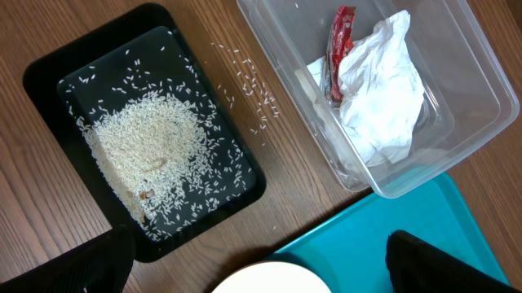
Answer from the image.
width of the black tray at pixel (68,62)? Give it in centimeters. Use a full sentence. The black tray at pixel (68,62) measures 19.3 centimeters across.
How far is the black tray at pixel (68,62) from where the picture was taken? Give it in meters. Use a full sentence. From the viewpoint of this photo, the black tray at pixel (68,62) is 0.319 meters away.
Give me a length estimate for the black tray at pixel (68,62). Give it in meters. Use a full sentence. Measured along its longest side, the black tray at pixel (68,62) is about 0.275 meters.
